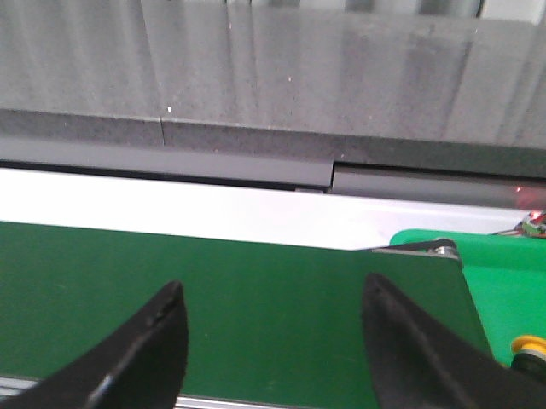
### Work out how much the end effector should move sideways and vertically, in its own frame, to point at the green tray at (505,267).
right by 25.1 cm, down by 16.6 cm

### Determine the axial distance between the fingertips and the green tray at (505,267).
~30.9 cm

